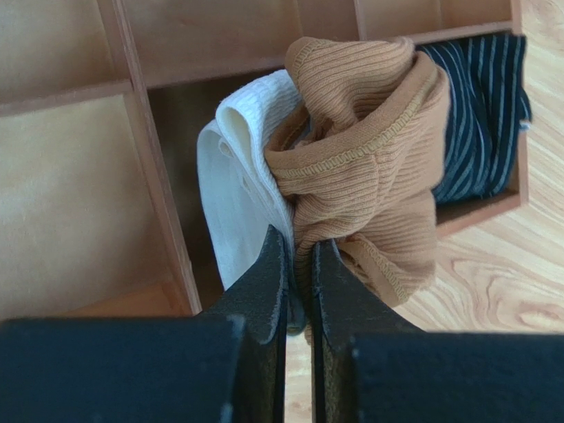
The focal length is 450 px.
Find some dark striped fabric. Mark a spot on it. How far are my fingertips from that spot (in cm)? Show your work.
Where the fingertips would meet: at (302, 236), depth: about 14.9 cm
Dark striped fabric: at (481, 60), depth: about 19.6 cm
Forward = object depth - fingertip depth = 19.6 - 14.9 = 4.7 cm
Right of the fingertips: about 7.8 cm
Down from the fingertips: about -7.1 cm
Total distance = sqrt(forward^2 + right^2 + down^2) = sqrt(4.7^2 + 7.8^2 + (-7.1)^2) = 11.5 cm
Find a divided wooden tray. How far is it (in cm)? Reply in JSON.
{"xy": [18, 208], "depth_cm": 16.7}
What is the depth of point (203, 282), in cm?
19.7
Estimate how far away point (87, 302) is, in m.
0.183
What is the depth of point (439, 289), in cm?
27.9
